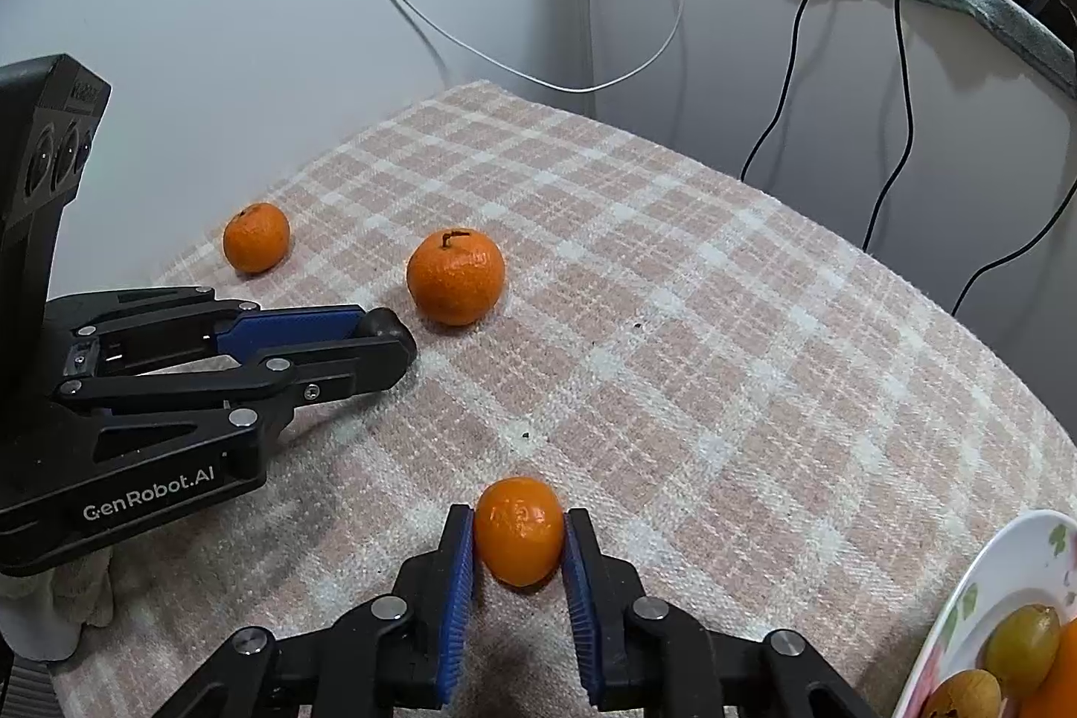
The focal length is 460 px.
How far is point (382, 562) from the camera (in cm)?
12.8
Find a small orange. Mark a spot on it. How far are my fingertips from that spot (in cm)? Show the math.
Where the fingertips would meet: pixel (516, 531), depth: about 12.9 cm
Small orange: pixel (519, 531), depth: about 11.1 cm
Forward = object depth - fingertip depth = 11.1 - 12.9 = -1.8 cm
Right of the fingertips: about 0.1 cm
Down from the fingertips: about -0.5 cm
Distance = sqrt(forward^2 + right^2 + down^2) = sqrt((-1.8)^2 + 0.1^2 + (-0.5)^2) = 1.9 cm
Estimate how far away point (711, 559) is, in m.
0.119
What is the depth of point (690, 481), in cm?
13.2
